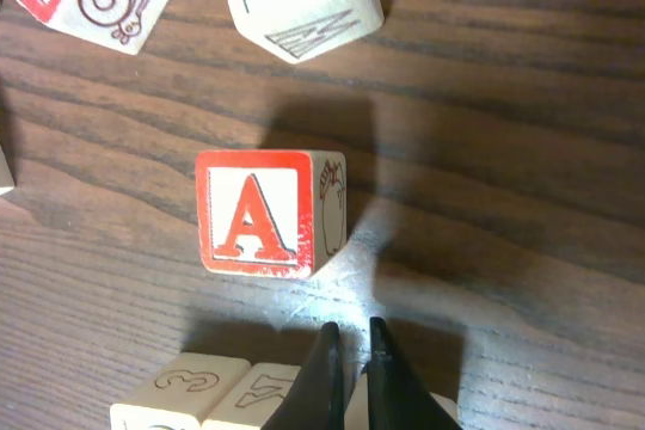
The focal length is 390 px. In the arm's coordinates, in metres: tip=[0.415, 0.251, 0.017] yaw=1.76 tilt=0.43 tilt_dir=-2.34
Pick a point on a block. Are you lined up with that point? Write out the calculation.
Block: at (271, 192)
Going straight down, the gripper lands at: (364, 321)
Error right in the image ≈ -0.015 m
Error up in the image ≈ 0.039 m
Image right, in the arm's axes = (cos(yaw), sin(yaw)) = (cos(1.76), sin(1.76)) = (-0.188, 0.982)
Image up, in the arm's axes = (-sin(yaw), cos(yaw)) = (-0.982, -0.188)
Move = error right × image right + error up × image up = -0.015 × (-0.188, 0.982) + 0.039 × (-0.982, -0.188) = (-0.035, -0.022) m
Target = tip + move = (0.415, 0.251) + (-0.035, -0.022) = (0.380, 0.229) m
Distance to move = √((-0.035)² + (-0.022)²) = 0.041 m
Lined up (within 0.02 m)? 0.041 ≥ 0.02, so no
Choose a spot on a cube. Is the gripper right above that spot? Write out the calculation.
Cube: at (301, 28)
Going straight down, the gripper lands at: (364, 321)
Error right in the image ≈ -0.011 m
Error up in the image ≈ 0.077 m
Image right, in the arm's axes = (cos(yaw), sin(yaw)) = (cos(1.76), sin(1.76)) = (-0.188, 0.982)
Image up, in the arm's axes = (-sin(yaw), cos(yaw)) = (-0.982, -0.188)
Move = error right × image right + error up × image up = -0.011 × (-0.188, 0.982) + 0.077 × (-0.982, -0.188) = (-0.074, -0.025) m
Target = tip + move = (0.415, 0.251) + (-0.074, -0.025) = (0.341, 0.226) m
Distance to move = √((-0.074)² + (-0.025)²) = 0.078 m
Lined up (within 0.02 m)? 0.078 ≥ 0.02, so no
